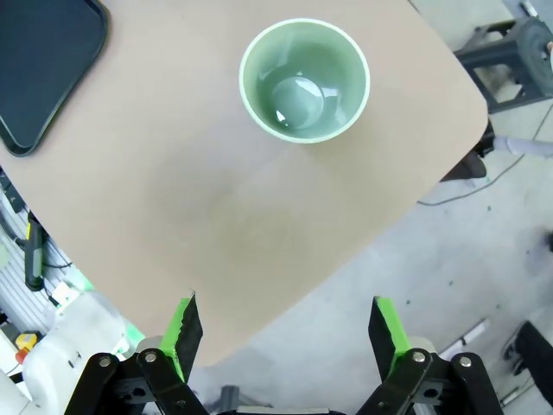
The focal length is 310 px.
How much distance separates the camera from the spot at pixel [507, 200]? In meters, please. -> 1.326
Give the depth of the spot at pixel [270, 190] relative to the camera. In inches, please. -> 14.8
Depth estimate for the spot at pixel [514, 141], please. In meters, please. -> 0.787
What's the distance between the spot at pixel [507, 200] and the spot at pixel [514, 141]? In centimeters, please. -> 71.0
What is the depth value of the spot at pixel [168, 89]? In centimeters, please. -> 34.7
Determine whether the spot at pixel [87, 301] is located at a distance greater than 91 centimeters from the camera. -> No
